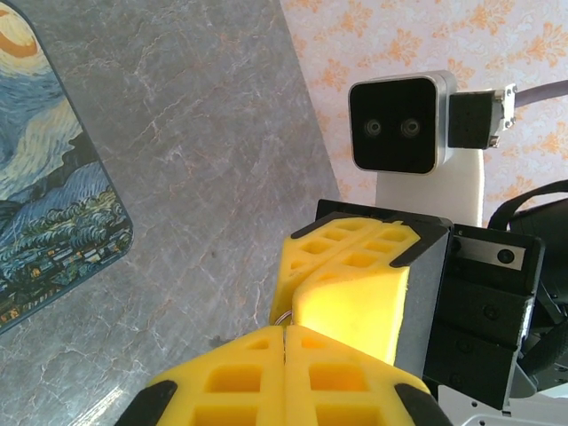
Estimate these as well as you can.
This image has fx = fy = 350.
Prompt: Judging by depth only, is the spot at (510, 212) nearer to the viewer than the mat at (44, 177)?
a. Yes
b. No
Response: b

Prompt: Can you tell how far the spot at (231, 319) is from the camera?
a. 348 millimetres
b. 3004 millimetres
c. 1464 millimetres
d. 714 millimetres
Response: a

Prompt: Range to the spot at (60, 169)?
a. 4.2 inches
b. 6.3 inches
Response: b

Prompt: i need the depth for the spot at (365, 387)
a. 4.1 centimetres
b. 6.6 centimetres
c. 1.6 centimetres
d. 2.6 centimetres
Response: b

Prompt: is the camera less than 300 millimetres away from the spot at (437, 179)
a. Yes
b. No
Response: a

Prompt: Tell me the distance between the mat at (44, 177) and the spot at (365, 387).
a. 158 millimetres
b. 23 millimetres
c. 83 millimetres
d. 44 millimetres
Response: a

